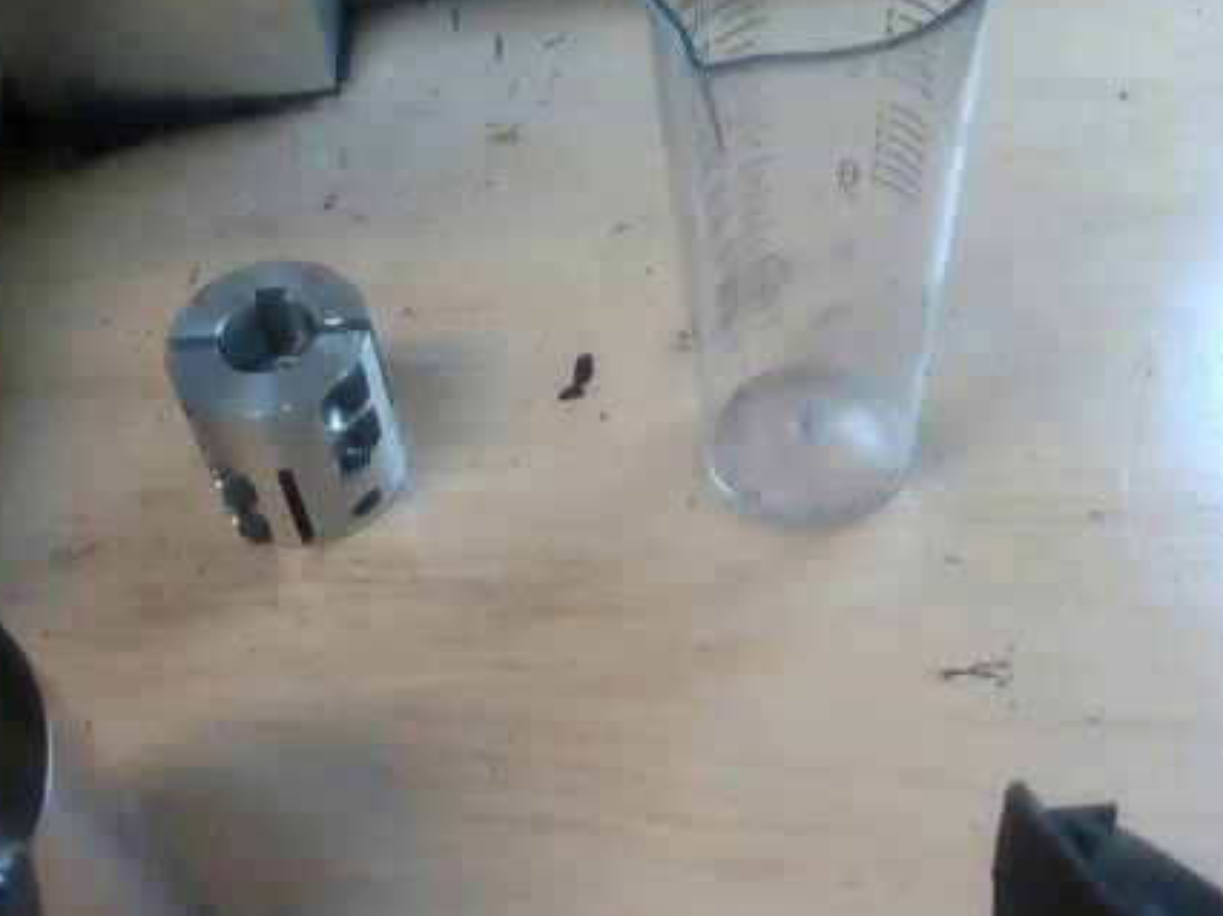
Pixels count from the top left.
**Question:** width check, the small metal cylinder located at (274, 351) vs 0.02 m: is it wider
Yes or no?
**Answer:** Yes.

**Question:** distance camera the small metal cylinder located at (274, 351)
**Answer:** Approx. 35.0 cm.

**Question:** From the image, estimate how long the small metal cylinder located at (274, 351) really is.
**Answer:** Approx. 5.6 cm.

